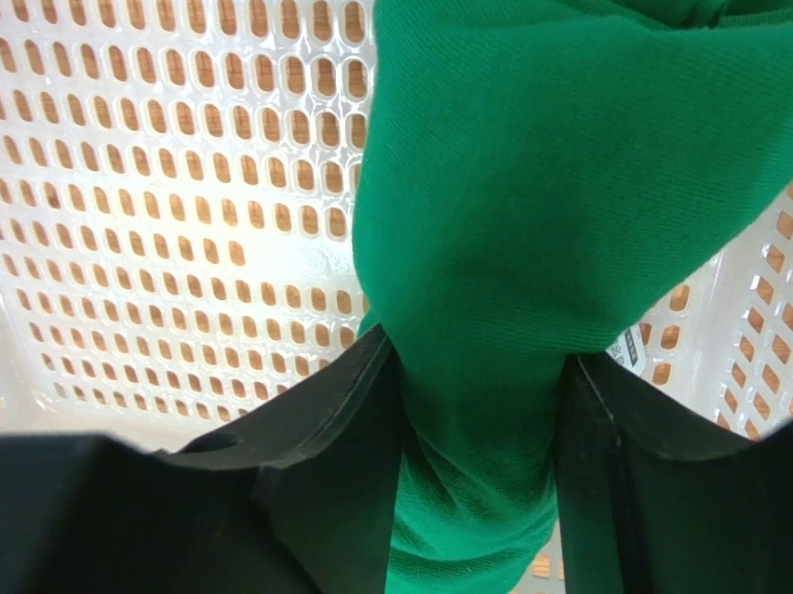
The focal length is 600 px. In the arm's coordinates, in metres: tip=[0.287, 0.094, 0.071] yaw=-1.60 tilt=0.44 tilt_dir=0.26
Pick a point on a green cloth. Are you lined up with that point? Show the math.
Green cloth: pixel (617, 88)
Going straight down, the gripper lands at: (472, 326)
Offset right in the picture ≈ 0.028 m
Offset up in the picture ≈ 0.064 m
Picture right, in the arm's axes = (cos(yaw), sin(yaw)) = (cos(-1.60), sin(-1.60)) = (-0.029, -1.000)
Picture up, in the arm's axes = (-sin(yaw), cos(yaw)) = (1.000, -0.029)
Move = offset right * picture right + offset up * picture up = 0.028 * (-0.029, -1.000) + 0.064 * (1.000, -0.029) = (0.063, -0.030) m
Target = tip + move = (0.287, 0.094) + (0.063, -0.030) = (0.350, 0.064) m
Length of the move = sqrt(0.063^2 + (-0.030)^2) = 0.070 m
Lined up (within 0.02 m)? 0.070 >= 0.02, so no
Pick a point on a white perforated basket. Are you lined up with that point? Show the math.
White perforated basket: pixel (133, 60)
Going straight down, the gripper lands at: (472, 326)
Offset right in the picture ≈ -0.118 m
Offset up in the picture ≈ 0.056 m
Picture right, in the arm's axes = (cos(yaw), sin(yaw)) = (cos(-1.60), sin(-1.60)) = (-0.029, -1.000)
Picture up, in the arm's axes = (-sin(yaw), cos(yaw)) = (1.000, -0.029)
Move = offset right * picture right + offset up * picture up = -0.118 * (-0.029, -1.000) + 0.056 * (1.000, -0.029) = (0.059, 0.116) m
Target = tip + move = (0.287, 0.094) + (0.059, 0.116) = (0.346, 0.210) m
Length of the move = sqrt(0.059^2 + 0.116^2) = 0.130 m
Lined up (within 0.02 m)? 0.130 >= 0.02, so no
